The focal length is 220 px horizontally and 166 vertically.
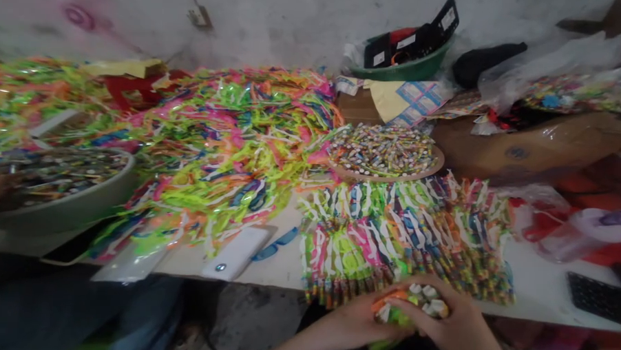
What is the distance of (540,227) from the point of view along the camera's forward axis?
464 mm

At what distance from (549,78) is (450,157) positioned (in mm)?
348

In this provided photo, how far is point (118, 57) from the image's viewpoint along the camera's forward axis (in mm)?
1097

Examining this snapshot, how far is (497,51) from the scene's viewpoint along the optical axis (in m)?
0.565

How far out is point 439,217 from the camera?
0.443m

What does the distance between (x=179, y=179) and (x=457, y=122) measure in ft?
3.050

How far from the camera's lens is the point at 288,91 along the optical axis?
932 millimetres

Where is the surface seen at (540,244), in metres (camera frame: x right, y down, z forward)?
(0.554, 0.223, 0.415)

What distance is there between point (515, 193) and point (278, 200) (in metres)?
0.755

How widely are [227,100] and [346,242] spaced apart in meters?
0.810

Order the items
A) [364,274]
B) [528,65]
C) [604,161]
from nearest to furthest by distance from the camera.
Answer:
[364,274], [528,65], [604,161]

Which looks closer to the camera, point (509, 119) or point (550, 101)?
point (550, 101)

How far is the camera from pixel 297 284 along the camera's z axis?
1.466 ft

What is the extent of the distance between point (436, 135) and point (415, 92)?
216 mm

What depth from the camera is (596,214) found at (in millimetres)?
320

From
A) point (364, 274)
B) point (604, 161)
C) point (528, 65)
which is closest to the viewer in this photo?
point (364, 274)

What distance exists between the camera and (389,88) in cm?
68.7

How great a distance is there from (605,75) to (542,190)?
45.0 cm

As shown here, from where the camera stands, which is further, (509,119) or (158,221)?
(158,221)

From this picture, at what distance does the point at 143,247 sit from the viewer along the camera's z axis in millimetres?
594

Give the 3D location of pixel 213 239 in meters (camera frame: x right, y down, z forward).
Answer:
(-0.227, 0.211, 0.589)

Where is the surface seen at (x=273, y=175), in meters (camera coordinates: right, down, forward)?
(-0.108, 0.002, 0.730)

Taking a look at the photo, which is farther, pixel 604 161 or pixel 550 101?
pixel 604 161
